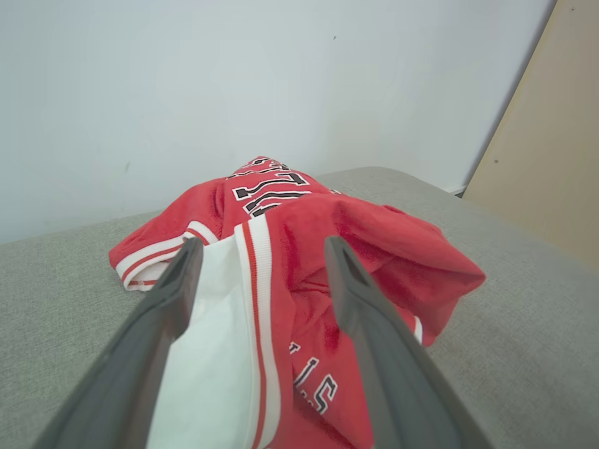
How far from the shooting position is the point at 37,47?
310 mm

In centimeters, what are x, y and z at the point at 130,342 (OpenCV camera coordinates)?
(-3.8, 2.7, 6.3)

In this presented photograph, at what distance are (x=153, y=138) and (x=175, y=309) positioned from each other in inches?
17.61

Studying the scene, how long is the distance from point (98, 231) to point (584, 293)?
0.55 meters

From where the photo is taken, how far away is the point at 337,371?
0.498ft

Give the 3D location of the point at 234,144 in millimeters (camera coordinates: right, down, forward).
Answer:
(-119, -148, 550)

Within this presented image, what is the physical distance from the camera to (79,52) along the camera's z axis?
13.35 inches

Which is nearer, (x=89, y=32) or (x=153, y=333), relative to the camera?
(x=153, y=333)

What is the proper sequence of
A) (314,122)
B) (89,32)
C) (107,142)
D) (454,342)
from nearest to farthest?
(454,342), (89,32), (107,142), (314,122)

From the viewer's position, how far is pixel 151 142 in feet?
1.48

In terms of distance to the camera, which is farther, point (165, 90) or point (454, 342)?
point (165, 90)

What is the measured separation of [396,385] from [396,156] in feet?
2.96

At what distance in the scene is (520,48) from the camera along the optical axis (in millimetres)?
1032

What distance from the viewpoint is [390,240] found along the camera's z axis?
0.18m

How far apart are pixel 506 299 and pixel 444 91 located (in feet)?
2.41

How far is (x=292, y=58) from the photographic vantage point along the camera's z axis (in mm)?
541

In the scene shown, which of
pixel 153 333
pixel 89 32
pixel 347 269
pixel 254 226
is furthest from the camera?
pixel 89 32

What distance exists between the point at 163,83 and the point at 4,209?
0.28 metres

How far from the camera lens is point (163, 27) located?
0.39 meters

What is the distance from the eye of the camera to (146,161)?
18.07 inches

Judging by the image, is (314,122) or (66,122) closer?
(66,122)

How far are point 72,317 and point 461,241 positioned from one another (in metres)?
0.42

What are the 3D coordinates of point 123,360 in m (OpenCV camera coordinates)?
(-0.037, 0.029, 0.059)
